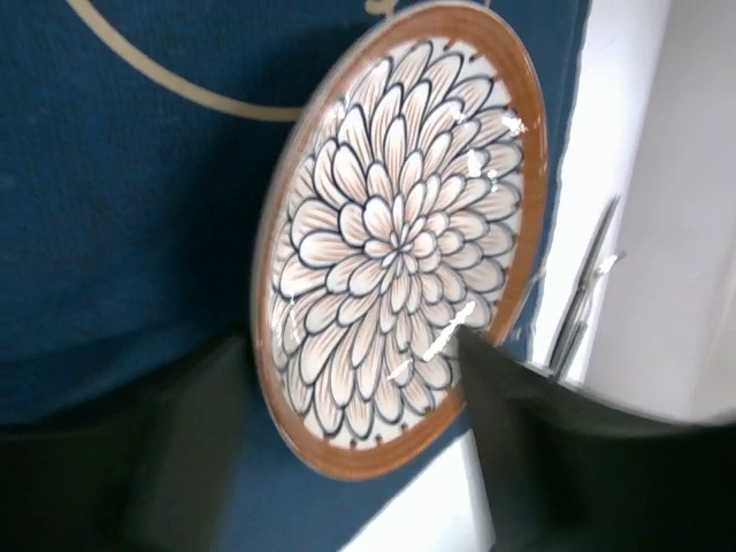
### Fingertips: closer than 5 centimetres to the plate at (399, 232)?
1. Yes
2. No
2.

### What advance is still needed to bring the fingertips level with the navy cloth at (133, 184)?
0.8 inches.

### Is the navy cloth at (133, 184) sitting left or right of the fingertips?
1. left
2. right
1.

